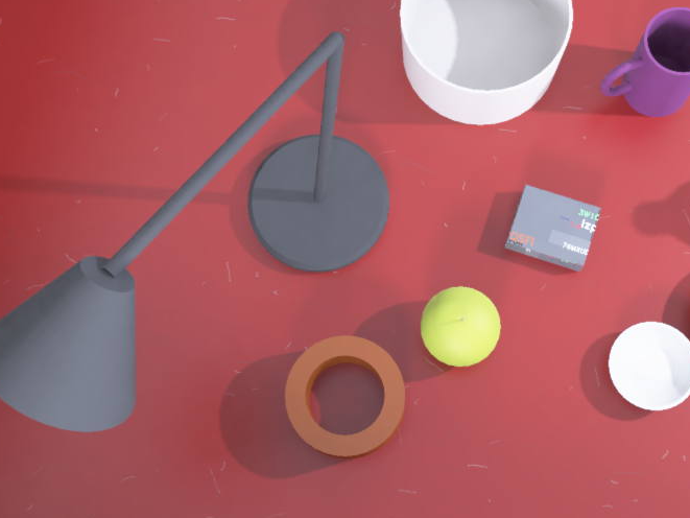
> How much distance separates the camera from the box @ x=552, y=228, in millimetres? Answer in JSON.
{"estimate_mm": 1128}
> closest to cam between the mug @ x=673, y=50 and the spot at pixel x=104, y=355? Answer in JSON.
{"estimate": "spot at pixel x=104, y=355"}
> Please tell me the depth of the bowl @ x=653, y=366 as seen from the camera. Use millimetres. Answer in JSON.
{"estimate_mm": 1114}
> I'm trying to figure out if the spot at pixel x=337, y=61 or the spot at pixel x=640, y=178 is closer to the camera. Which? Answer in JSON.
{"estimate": "spot at pixel x=337, y=61"}
